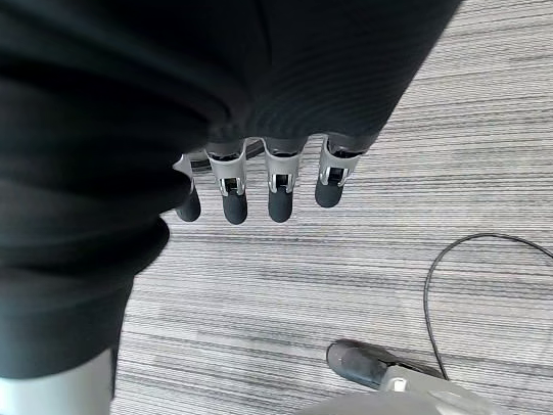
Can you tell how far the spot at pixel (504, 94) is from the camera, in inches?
Roughly 23 in
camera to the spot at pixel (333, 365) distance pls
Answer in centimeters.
Roughly 58 cm
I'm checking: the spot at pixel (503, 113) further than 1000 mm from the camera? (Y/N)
N
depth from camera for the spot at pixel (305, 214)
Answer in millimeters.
Roughly 669 mm
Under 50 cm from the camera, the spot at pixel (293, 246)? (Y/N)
N
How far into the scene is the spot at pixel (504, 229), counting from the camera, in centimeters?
Roughly 56 cm
